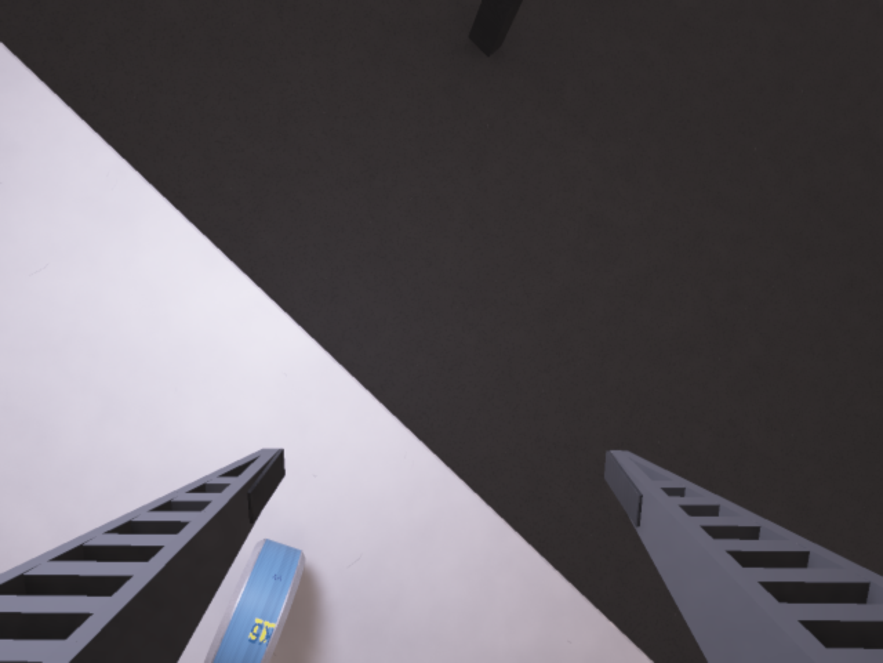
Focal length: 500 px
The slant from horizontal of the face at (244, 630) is 7 deg.
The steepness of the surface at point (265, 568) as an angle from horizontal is 54 deg.
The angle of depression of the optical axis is 75 deg.
